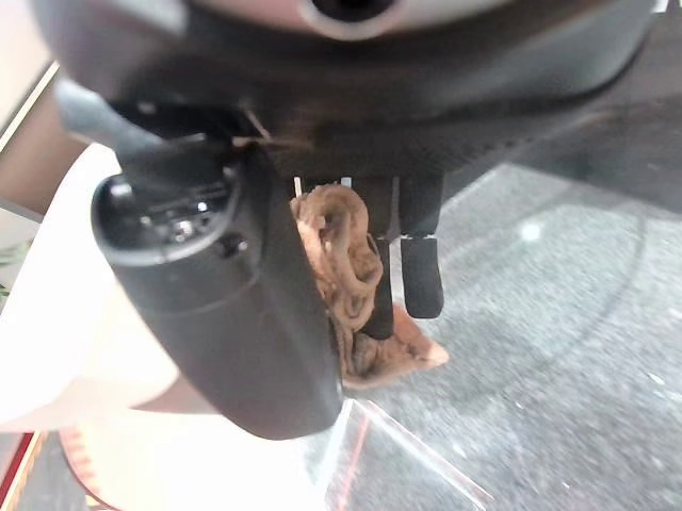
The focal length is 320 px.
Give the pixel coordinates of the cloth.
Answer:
(347, 282)

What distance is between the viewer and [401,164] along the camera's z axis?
72 millimetres

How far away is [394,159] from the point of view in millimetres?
70

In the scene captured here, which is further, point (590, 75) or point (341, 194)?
point (341, 194)

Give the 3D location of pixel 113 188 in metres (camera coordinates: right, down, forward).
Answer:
(-0.045, -0.015, 0.064)

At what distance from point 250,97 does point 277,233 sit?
0.090ft

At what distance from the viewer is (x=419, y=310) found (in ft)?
0.47

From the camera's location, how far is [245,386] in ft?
0.27

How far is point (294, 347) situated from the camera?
0.08 metres

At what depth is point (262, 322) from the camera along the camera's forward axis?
7.3 cm

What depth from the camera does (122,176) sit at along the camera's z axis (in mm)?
62

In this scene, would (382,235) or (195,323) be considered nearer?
(195,323)

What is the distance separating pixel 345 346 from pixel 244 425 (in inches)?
1.62

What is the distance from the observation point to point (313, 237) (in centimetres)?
10.4

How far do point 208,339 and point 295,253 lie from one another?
0.090 feet

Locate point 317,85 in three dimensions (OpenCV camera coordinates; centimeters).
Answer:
(-0.3, -2.8, 5.0)

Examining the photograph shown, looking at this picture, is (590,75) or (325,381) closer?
(590,75)

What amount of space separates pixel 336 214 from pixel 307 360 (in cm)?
4.8
